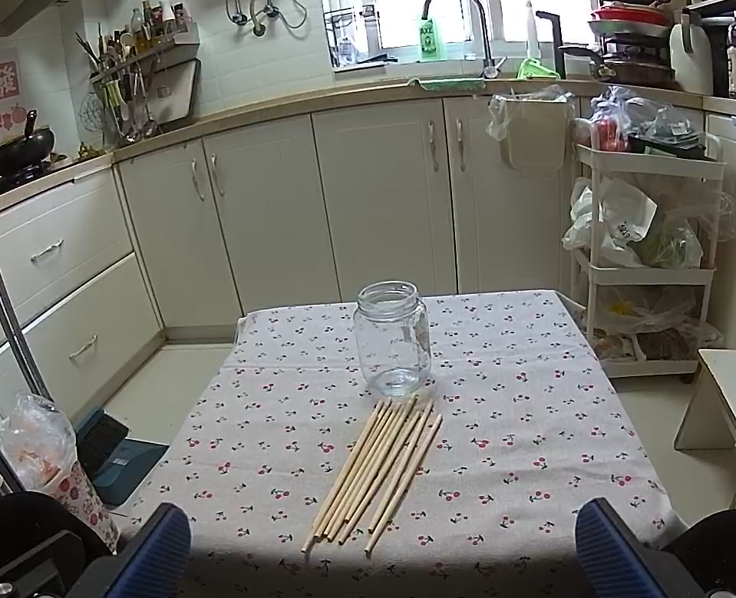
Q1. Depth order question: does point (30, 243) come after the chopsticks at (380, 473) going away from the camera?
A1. yes

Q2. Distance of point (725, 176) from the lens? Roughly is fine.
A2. 92 cm

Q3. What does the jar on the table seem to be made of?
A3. Clear glass

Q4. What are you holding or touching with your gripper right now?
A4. Nothing

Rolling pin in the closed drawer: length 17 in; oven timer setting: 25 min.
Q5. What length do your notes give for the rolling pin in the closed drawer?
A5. 17 in

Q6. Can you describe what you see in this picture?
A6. A kitchen with pale cabinets and a cluttered counter, with an empty clear jar and a bunch of thin wooden sticks on a table covered by a cherry-patterned cloth.

